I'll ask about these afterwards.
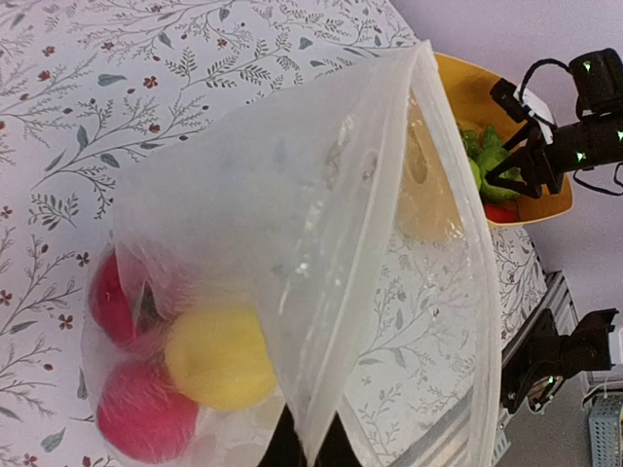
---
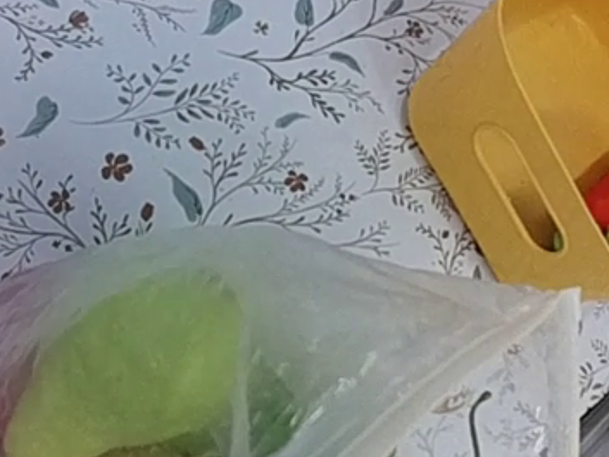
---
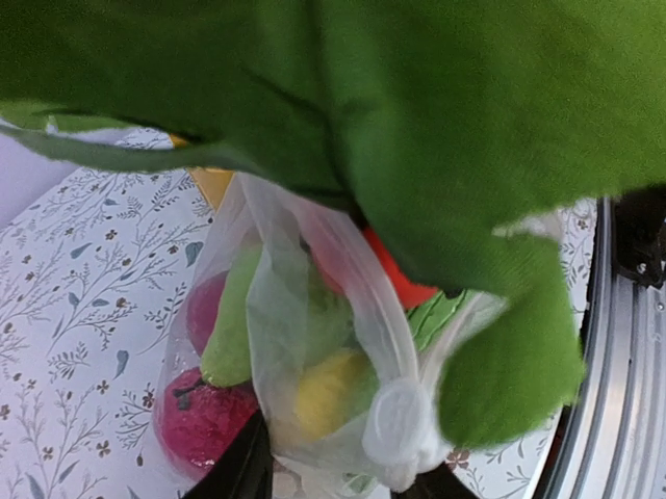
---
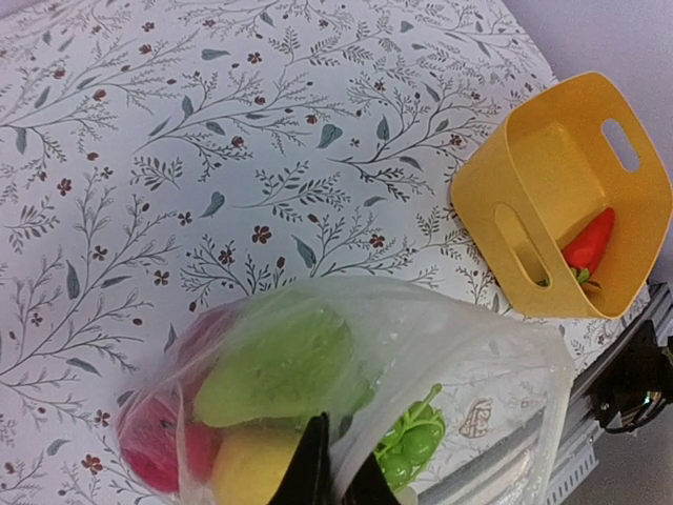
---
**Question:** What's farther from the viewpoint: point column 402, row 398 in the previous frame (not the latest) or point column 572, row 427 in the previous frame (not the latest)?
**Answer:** point column 572, row 427 in the previous frame (not the latest)

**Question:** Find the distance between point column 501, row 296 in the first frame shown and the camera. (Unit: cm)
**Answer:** 42.1

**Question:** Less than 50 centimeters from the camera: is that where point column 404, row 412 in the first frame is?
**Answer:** Yes

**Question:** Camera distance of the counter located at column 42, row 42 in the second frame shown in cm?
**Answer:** 29.6

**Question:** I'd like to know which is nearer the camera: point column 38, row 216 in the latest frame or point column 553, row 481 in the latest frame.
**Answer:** point column 38, row 216 in the latest frame

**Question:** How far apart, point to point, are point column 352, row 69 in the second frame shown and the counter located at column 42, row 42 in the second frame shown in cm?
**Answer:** 19.9

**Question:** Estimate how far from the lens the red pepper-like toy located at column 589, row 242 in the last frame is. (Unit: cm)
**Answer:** 35.4

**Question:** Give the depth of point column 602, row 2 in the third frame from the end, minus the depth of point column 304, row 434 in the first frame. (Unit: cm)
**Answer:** 40.9

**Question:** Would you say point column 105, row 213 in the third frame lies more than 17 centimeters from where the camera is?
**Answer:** Yes

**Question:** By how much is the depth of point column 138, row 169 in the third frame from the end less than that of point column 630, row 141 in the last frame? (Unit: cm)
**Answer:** 4.7

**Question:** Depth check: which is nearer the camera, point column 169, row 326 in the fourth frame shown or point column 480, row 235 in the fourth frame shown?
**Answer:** point column 169, row 326 in the fourth frame shown

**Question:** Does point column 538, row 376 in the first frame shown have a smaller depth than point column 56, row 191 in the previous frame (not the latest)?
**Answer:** Yes

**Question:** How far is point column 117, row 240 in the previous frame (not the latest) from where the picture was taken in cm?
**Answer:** 36.0

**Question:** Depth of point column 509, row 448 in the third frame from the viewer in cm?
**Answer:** 19.8

